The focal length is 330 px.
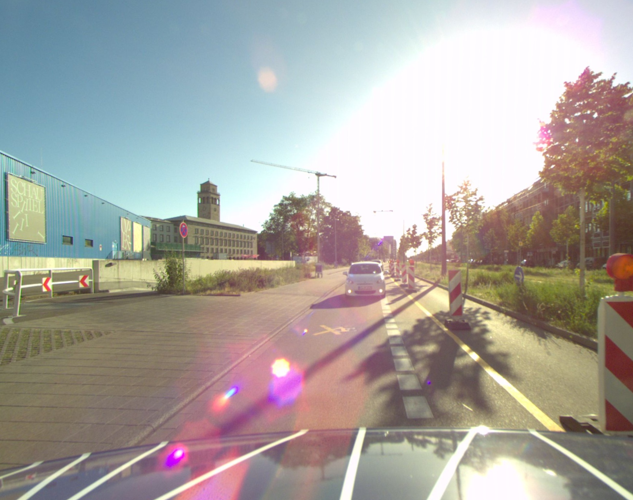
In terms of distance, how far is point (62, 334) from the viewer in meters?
7.59

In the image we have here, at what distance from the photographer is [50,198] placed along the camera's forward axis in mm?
29898

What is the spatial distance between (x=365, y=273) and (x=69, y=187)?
30449 millimetres

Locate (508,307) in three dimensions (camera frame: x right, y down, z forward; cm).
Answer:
(574, 170, 896)

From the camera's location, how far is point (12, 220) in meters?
25.0

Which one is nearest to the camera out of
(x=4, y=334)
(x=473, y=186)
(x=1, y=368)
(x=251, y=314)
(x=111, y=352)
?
(x=1, y=368)

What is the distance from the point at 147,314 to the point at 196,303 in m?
2.31

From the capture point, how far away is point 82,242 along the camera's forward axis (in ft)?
116

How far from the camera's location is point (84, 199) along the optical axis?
36051mm

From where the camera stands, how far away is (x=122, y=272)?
18.2 m

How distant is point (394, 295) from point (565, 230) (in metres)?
20.8

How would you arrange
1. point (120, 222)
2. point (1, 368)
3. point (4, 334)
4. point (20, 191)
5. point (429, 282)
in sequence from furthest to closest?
point (120, 222) > point (20, 191) > point (429, 282) > point (4, 334) > point (1, 368)

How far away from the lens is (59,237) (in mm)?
31150

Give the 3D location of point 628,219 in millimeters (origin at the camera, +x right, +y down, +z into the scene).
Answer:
(34758, -3414, 32111)

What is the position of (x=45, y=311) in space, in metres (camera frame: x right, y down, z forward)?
(-7.80, 1.84, 10.99)

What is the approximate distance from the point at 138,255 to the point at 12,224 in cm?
2896

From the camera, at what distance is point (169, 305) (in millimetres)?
11686

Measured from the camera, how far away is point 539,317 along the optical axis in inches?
280

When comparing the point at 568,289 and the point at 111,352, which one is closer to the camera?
the point at 111,352

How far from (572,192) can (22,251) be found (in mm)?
32177

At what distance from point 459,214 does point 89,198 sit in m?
36.0

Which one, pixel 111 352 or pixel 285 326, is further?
pixel 285 326

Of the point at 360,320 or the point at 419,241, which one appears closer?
the point at 360,320
